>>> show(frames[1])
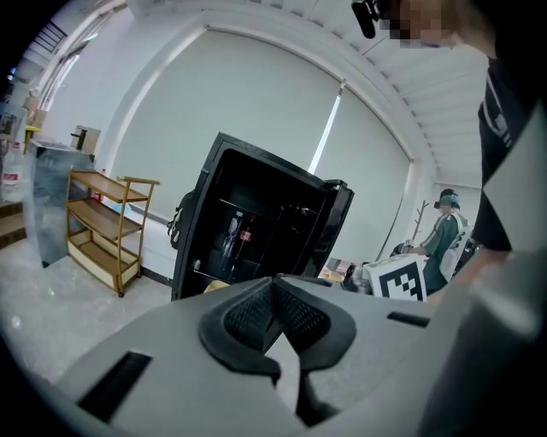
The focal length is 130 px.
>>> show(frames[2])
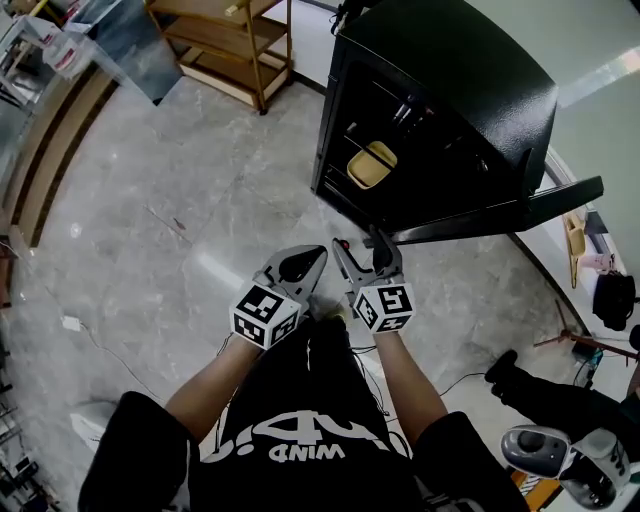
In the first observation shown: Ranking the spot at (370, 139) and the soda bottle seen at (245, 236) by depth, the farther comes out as the spot at (370, 139).
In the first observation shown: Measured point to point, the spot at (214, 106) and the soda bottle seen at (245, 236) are 112.7 centimeters apart.
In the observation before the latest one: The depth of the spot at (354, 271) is 15.2 centimeters.
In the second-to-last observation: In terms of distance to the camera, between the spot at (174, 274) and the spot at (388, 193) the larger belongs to the spot at (388, 193).
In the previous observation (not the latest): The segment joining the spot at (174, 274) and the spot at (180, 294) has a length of 7.6 centimeters.
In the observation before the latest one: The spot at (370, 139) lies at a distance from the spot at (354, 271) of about 187.5 centimeters.
